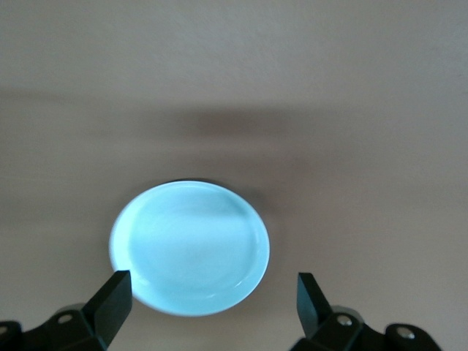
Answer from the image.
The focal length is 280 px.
Q: you're the gripper. is the plate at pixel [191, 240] less than 10 in from your fingertips? (Y/N)
A: Y
